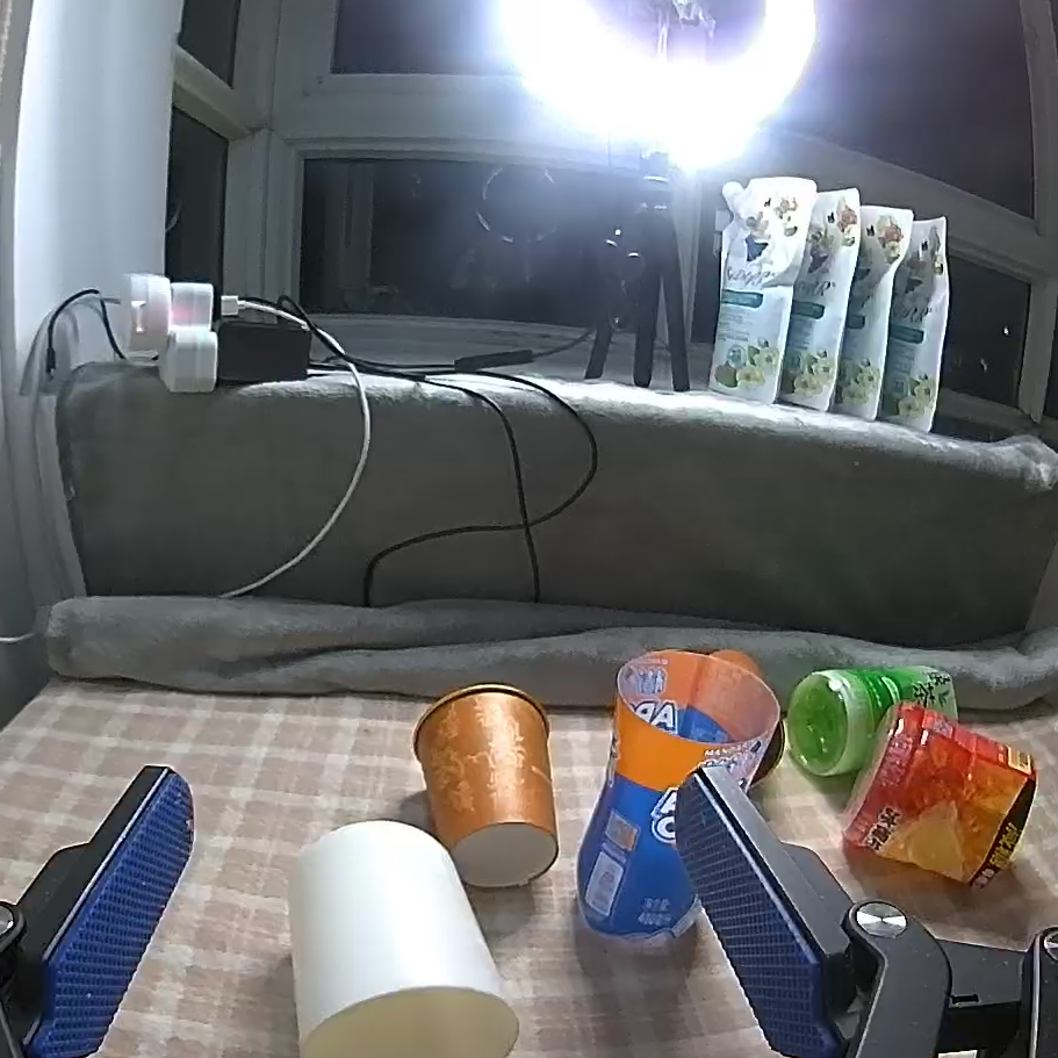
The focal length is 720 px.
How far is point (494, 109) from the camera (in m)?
1.00
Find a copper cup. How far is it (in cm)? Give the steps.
Location: (483, 750)
Edges: (427, 791), (550, 781)
Apparent size = sqrt((550 - 427)^2 + (791 - 781)^2) = 123 px
True size ≈ 5.9 cm
Depth = focal length * true size / apparent size = 720 * 5.9 / 123 = 34.5 cm
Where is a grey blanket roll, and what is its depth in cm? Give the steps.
Location: (567, 655)
Edges: (557, 705), (561, 608)
Apparent size = sqrt((561 - 557)^2 + (705 - 608)^2) = 97 px
True size ≈ 6.8 cm
Depth = focal length * true size / apparent size = 720 * 6.8 / 97 = 50.5 cm
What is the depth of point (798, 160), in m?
1.01
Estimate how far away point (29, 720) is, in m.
0.41
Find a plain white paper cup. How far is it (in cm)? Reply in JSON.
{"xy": [400, 1001], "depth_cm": 19.1}
